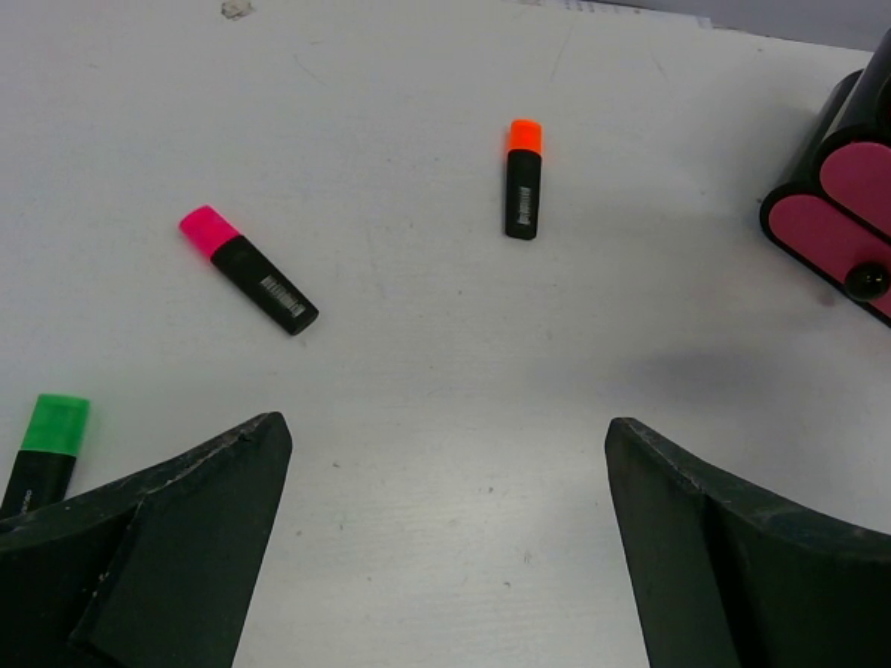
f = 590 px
Q1. What is the lateral distance, with direction, from the gripper tips to the drawers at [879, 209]?
A1. 30.0 cm to the right

Q2. How deep is the drawers relative to the fingertips, in the gripper's pointing direction?
A2. about 26.8 cm

